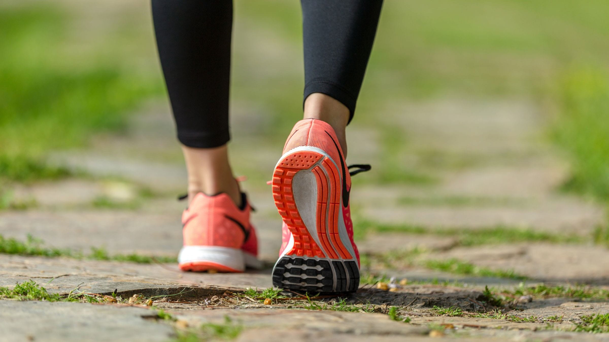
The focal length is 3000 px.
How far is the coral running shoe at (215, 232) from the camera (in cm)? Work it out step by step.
Opposite edges: (178, 261), (261, 261)
Actual span across the view ≈ 10.1 cm
Apparent span = 261 - 178 = 83 px
Distance from the camera = focal length × actual span / apparent span = 3000 × 10.1 / 83 = 365.1 cm
